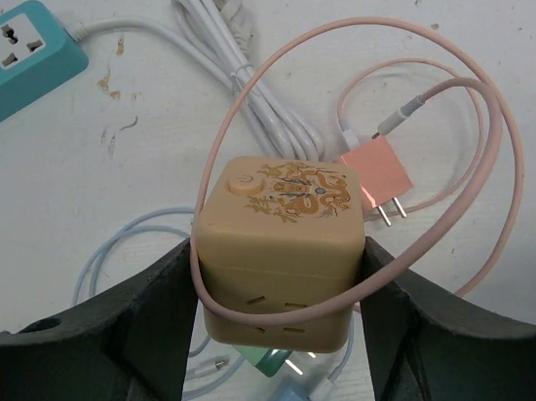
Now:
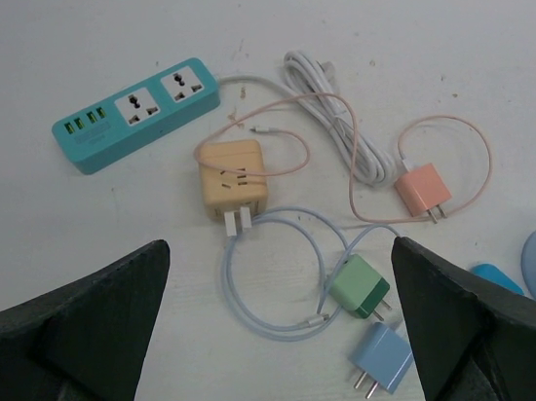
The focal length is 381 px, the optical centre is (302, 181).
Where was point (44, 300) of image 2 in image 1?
on the gripper
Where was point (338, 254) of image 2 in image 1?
hidden
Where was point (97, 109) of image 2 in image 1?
out of view
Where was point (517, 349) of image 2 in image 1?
on the gripper
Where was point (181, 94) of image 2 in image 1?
[13, 57]
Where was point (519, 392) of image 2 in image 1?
on the gripper
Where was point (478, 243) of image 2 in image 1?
[457, 250]
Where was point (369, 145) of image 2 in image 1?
[281, 116]
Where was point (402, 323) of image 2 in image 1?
[331, 373]
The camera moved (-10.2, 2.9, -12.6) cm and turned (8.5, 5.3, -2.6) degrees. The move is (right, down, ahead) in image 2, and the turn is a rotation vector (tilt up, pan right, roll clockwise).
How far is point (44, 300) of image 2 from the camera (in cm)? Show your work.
Same point in image 1: it moves with the camera, so can't triangulate
Depth ~ 8.9 cm
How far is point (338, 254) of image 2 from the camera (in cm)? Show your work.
Same point in image 1: hidden, so can't triangulate
Depth ~ 37.3 cm
